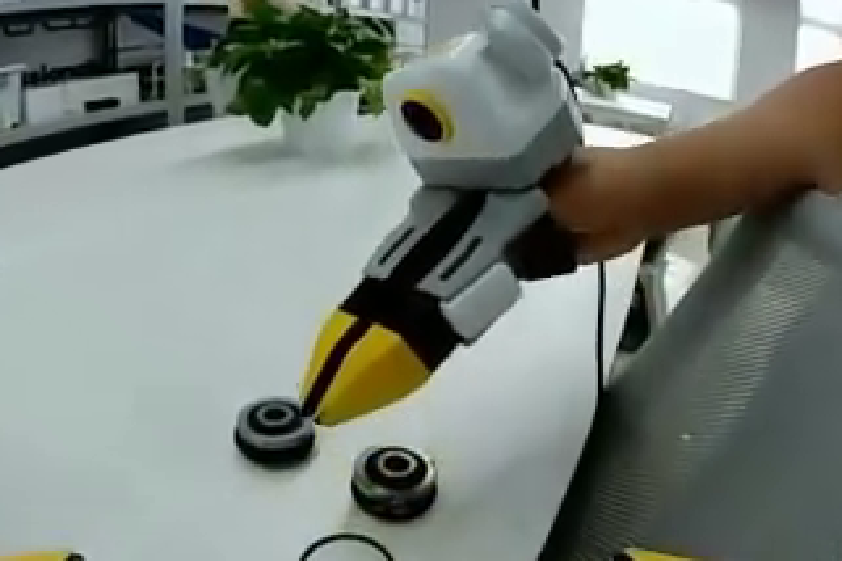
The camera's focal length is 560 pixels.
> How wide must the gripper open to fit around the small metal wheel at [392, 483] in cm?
4.1 centimetres
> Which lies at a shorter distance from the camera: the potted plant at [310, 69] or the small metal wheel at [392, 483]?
the small metal wheel
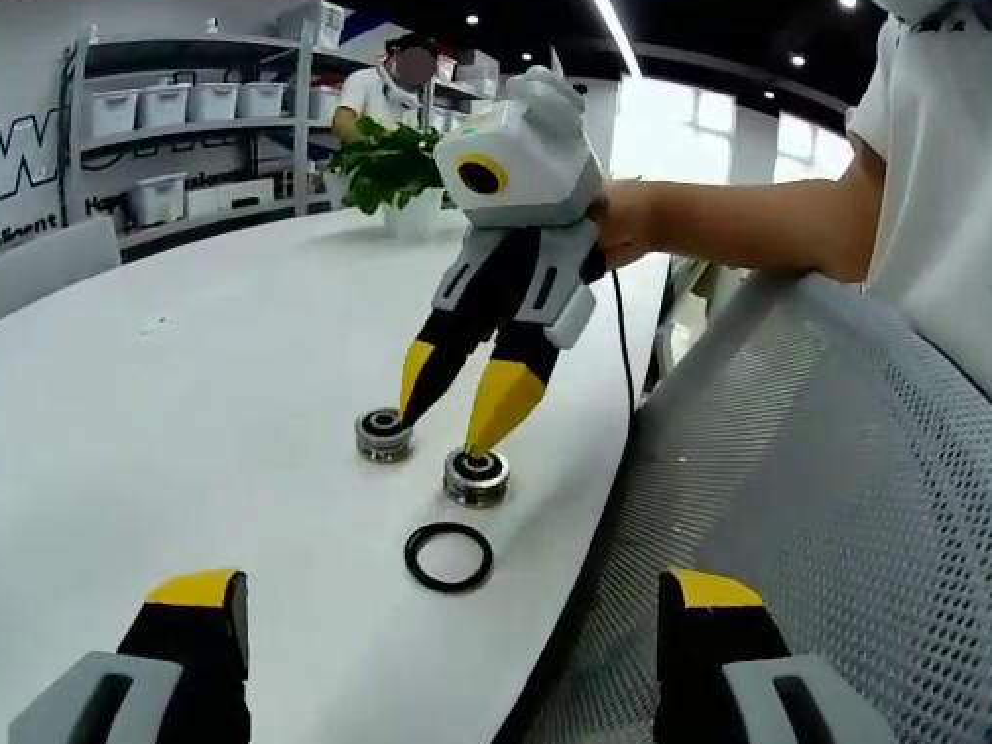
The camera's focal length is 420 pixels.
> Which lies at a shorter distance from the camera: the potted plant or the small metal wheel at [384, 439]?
the small metal wheel
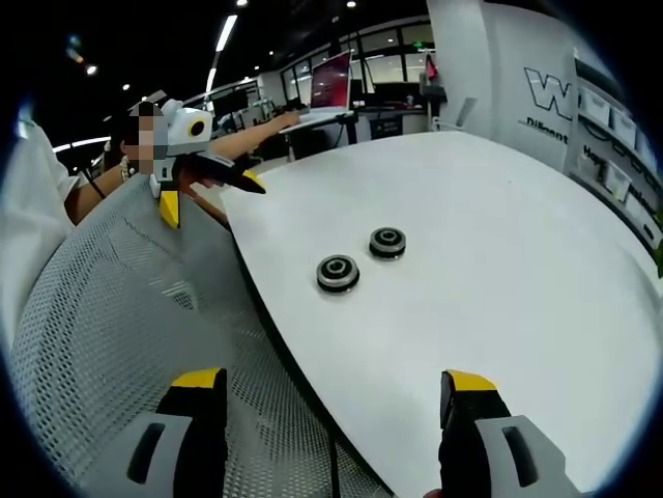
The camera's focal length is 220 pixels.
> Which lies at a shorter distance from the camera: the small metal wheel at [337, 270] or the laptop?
the small metal wheel
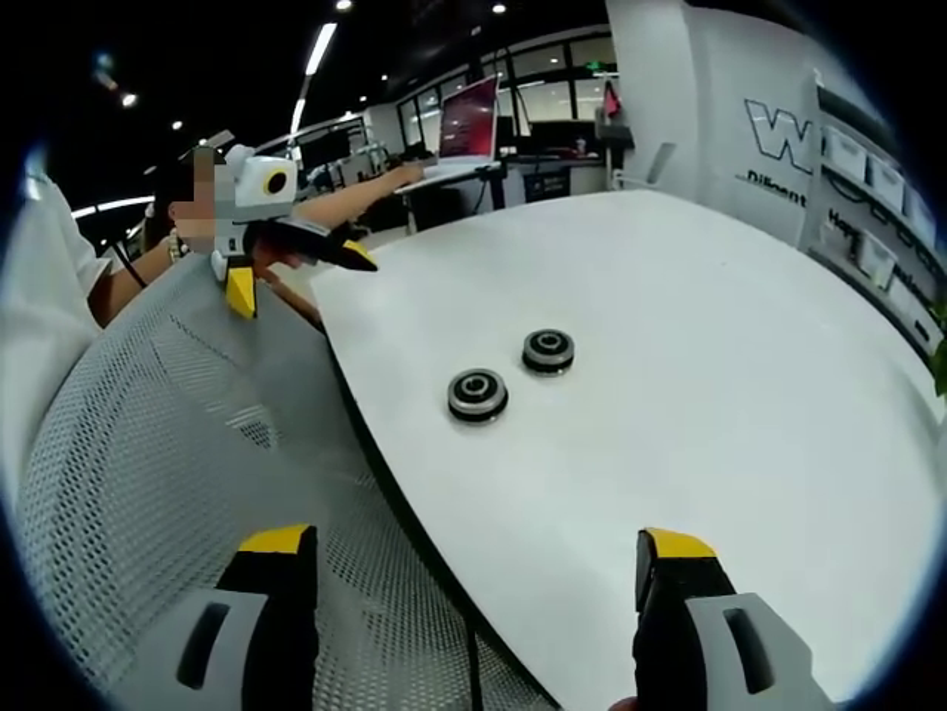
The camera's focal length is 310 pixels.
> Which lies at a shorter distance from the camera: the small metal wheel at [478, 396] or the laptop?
the small metal wheel
